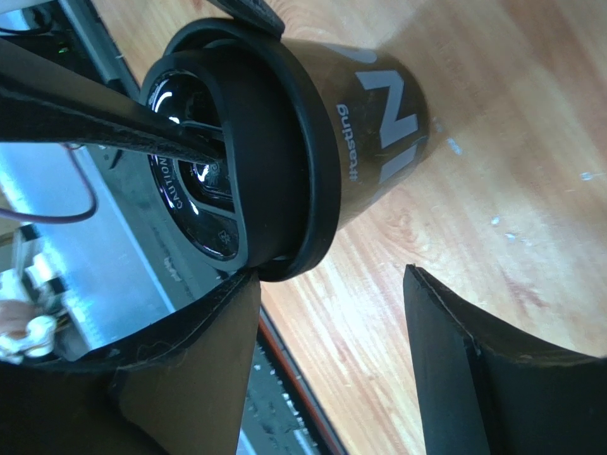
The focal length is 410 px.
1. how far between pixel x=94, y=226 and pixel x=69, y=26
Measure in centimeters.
Around 24.7 centimeters.
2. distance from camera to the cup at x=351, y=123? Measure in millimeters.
Close to 126 millimeters.
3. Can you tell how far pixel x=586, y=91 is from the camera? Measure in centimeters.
Looks like 13.9 centimeters.
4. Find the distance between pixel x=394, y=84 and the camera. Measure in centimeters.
Roughly 15.6 centimeters.
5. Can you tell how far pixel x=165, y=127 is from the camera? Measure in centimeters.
Depth: 11.3 centimeters.
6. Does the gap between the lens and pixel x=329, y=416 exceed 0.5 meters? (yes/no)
no
